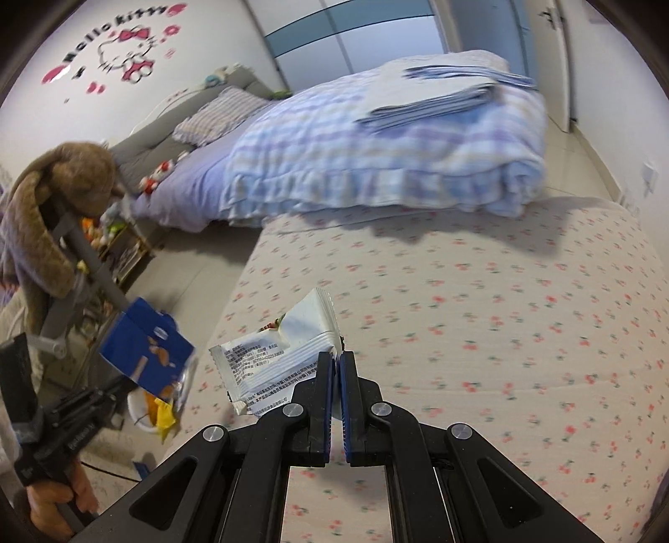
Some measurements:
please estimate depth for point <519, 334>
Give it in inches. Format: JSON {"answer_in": 9.0}
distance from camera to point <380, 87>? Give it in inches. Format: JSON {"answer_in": 12.9}
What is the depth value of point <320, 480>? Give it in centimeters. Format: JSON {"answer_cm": 20.9}
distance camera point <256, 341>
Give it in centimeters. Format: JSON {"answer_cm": 16.3}
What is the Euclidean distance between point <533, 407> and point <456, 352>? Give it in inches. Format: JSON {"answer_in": 4.2}
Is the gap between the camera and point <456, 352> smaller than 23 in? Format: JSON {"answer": true}
